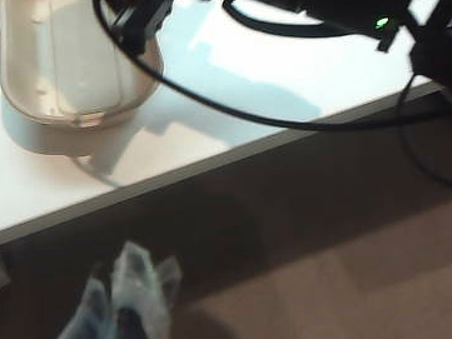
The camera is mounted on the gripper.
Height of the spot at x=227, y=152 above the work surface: 0 cm
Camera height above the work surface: 38 cm
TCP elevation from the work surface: 28 cm
